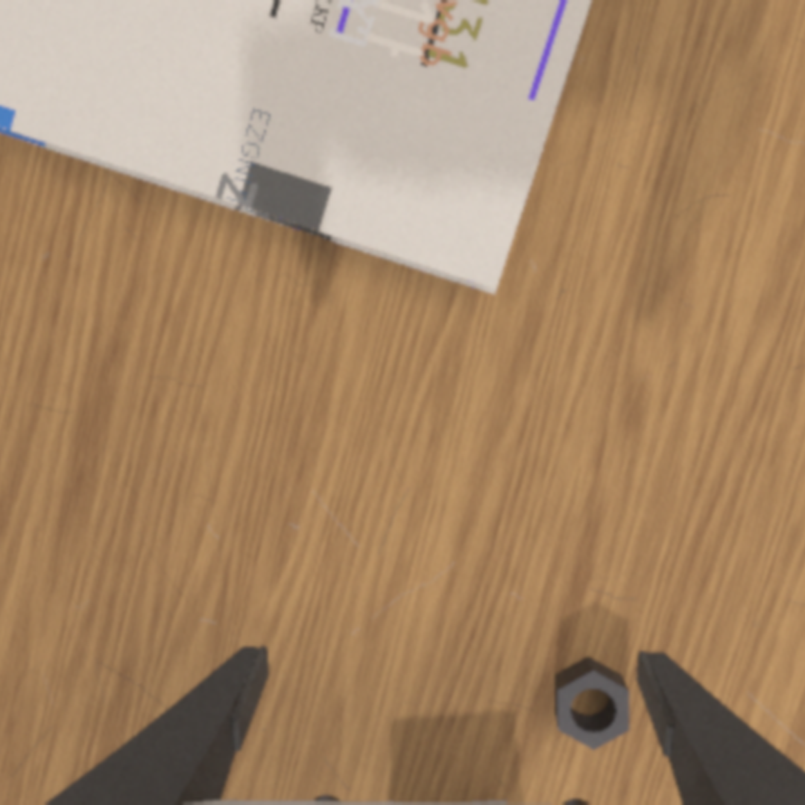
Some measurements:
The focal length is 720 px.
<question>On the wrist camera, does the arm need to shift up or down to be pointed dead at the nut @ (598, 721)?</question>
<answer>Move down in the image.</answer>
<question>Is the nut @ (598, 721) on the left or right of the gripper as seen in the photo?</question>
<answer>Right, no doubt.</answer>
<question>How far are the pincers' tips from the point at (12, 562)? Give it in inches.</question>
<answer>5.5 in in a straight line.</answer>
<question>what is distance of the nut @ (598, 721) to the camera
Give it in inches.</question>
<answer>That's 7.9 in.</answer>
